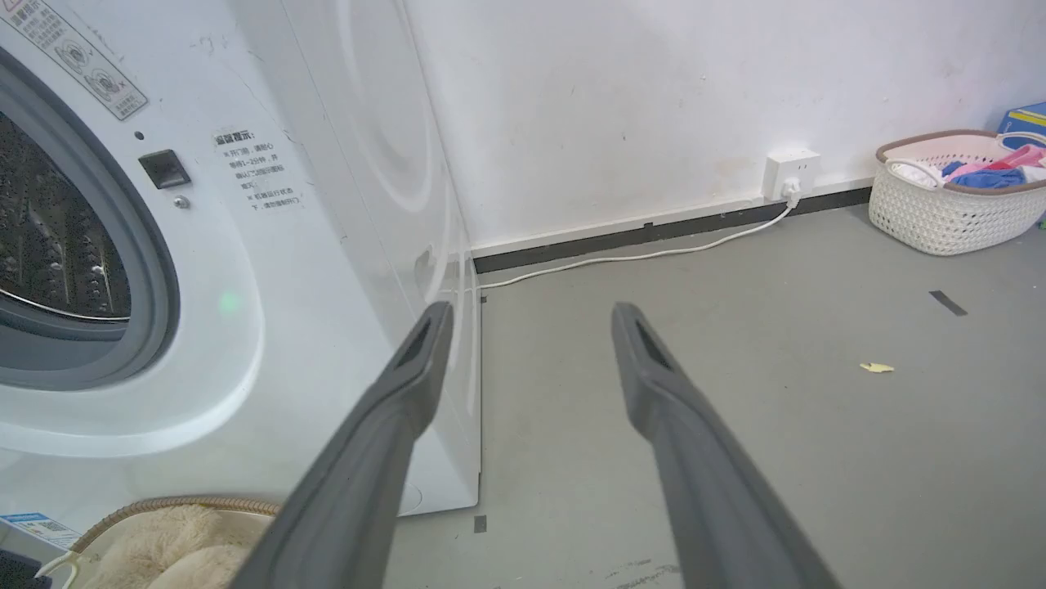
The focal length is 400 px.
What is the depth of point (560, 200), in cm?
83.1
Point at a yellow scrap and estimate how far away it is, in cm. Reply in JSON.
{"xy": [877, 366], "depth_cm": 58.0}
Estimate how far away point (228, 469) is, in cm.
40.8
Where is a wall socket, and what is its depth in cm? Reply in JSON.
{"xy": [788, 173], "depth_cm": 80.8}
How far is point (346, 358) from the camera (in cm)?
32.0
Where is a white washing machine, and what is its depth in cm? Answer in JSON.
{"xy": [310, 246], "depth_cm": 25.7}
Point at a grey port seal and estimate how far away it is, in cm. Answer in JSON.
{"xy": [151, 270], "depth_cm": 28.0}
